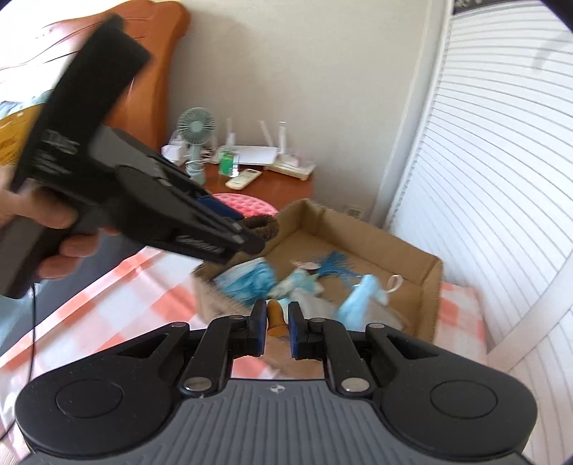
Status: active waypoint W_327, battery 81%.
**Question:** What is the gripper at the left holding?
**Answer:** A dark brown, bunched-up item

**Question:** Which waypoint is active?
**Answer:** The active waypoint is W_327.

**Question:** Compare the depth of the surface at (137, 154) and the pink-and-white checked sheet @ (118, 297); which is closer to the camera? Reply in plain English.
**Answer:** the surface at (137, 154)

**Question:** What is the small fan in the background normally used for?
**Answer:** It is used to blow air to keep people cool.

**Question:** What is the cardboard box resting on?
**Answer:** A pink-and-white checked sheet

